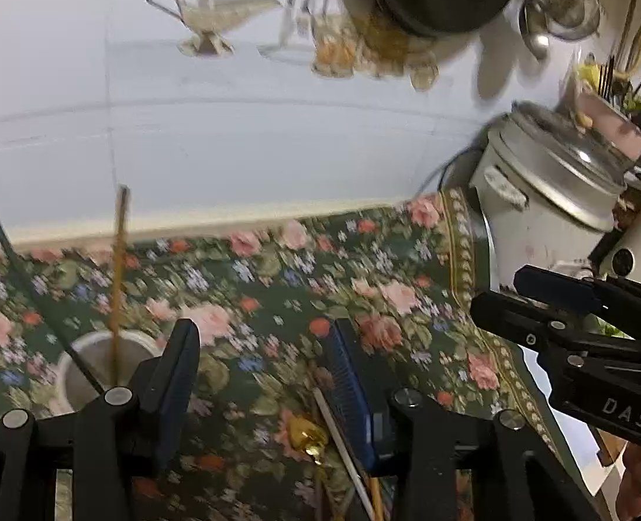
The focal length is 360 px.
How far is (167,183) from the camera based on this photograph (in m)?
0.38

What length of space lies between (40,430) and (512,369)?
0.53 metres

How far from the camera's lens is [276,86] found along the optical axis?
1.156ft

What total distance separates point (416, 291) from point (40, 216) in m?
0.51

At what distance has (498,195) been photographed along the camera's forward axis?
0.45 meters

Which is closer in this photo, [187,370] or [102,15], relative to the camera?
[187,370]

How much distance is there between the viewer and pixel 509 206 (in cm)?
44.6

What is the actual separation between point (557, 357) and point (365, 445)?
0.08 m

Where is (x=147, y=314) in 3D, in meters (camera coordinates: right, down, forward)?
(-0.188, 0.062, 0.361)

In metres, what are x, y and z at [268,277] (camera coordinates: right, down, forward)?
(-0.065, 0.021, 0.451)

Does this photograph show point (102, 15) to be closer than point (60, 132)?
Yes

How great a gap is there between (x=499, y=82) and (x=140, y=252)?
1.940ft

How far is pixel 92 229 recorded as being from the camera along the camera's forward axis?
371mm

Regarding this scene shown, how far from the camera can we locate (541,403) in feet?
1.36

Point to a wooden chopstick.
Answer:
(119, 283)

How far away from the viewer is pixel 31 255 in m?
0.34

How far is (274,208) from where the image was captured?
477 millimetres

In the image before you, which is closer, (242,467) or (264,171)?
(242,467)

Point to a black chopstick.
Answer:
(57, 329)
